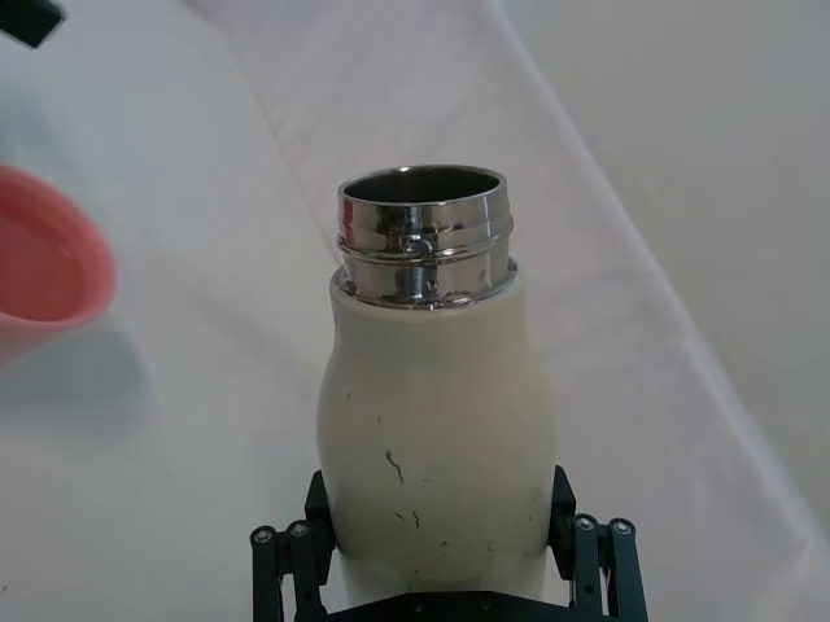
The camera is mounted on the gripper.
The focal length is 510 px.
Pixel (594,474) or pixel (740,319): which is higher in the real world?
pixel (740,319)

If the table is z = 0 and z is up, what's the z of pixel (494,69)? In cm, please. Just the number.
26.0

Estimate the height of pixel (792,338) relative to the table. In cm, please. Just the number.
37.4

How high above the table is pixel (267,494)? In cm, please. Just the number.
0.0

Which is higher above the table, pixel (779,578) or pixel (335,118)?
pixel (779,578)

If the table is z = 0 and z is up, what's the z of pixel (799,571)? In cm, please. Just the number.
26.6

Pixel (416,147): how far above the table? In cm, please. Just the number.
15.1

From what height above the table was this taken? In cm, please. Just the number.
23.5

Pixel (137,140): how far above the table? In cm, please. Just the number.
0.0

